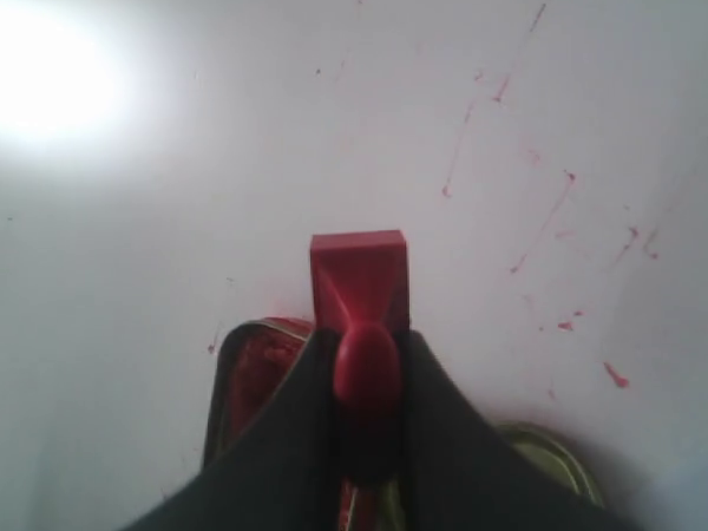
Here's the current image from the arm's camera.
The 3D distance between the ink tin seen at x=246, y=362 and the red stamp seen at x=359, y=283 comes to 16 centimeters.
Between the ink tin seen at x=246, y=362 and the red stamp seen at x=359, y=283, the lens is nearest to the red stamp.
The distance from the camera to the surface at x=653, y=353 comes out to 18 centimeters.
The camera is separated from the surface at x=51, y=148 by 37 centimeters.
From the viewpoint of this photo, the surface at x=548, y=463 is 19 centimeters away.
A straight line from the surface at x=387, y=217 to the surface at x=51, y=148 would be 25 centimeters long.
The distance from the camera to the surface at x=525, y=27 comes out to 20 centimeters.
